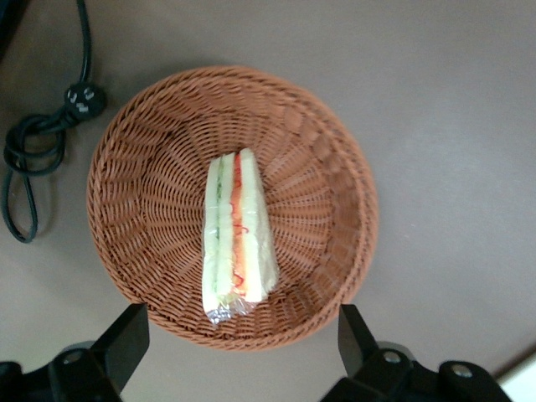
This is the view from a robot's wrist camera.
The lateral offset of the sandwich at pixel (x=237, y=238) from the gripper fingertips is 0.015 m left.
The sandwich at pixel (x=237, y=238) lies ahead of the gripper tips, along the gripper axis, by 0.118 m.
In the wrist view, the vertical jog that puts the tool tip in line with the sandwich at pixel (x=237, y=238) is 0.005 m up.
